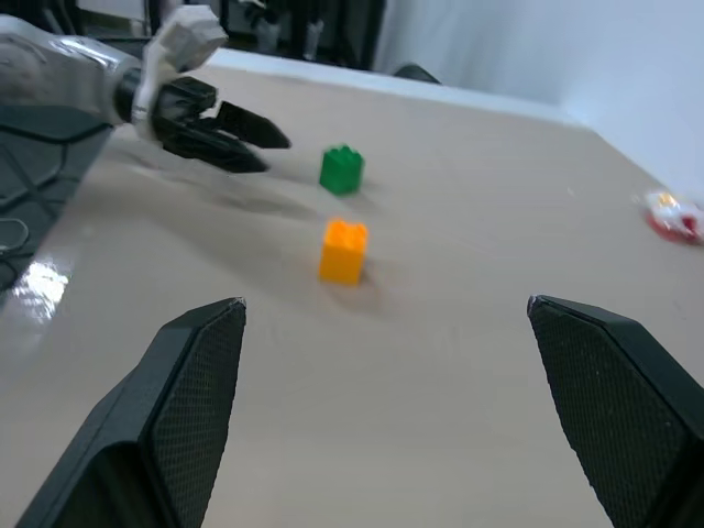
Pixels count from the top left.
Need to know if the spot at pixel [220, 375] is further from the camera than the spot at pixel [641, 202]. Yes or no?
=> No.
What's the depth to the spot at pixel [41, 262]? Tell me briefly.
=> Somewhere near 0.297 m.
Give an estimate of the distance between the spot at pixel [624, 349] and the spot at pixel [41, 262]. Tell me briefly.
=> Around 0.340 m.
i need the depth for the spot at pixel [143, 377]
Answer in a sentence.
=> It's about 0.065 m away.
